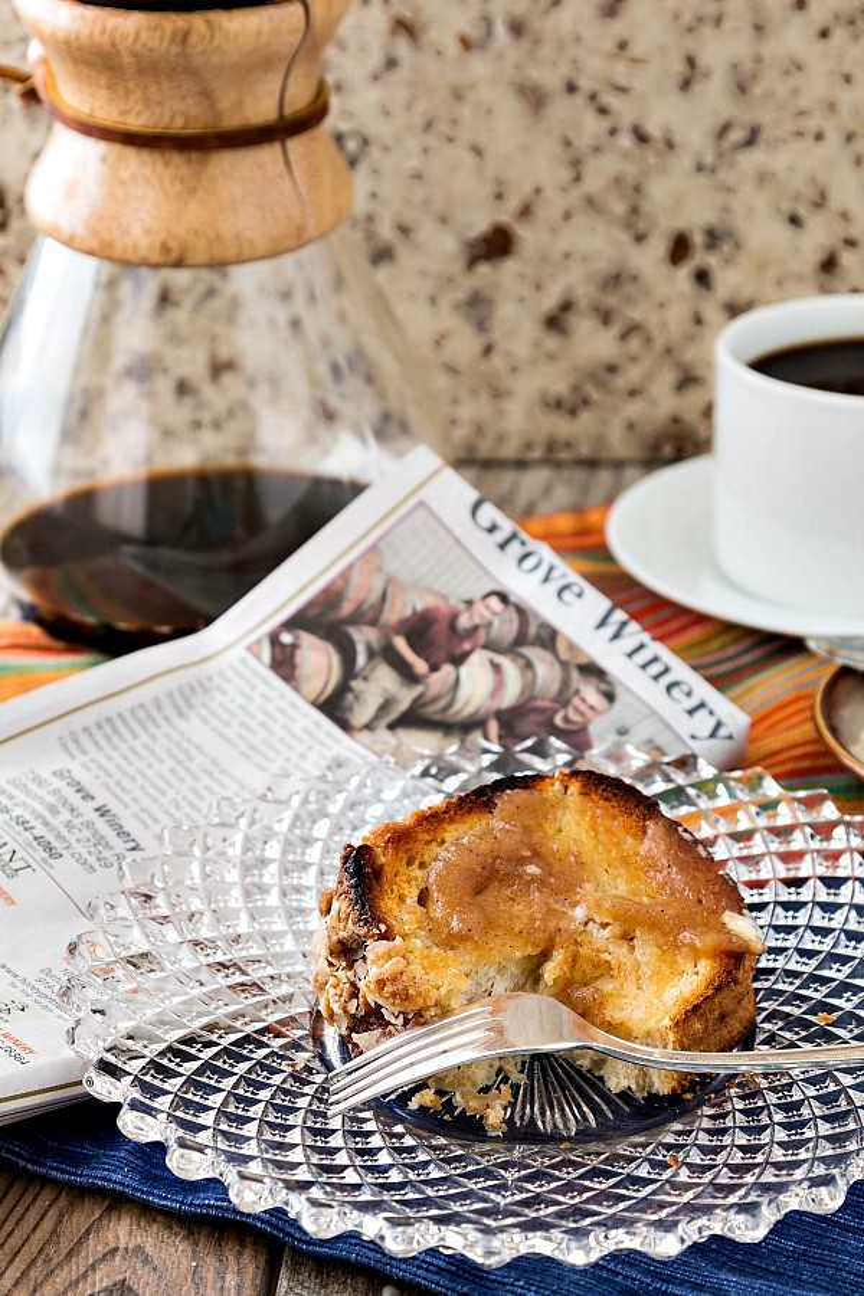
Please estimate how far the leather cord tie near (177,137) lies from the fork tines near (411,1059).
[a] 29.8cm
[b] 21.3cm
[a]
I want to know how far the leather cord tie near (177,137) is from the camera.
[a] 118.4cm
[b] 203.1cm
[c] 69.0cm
[c]
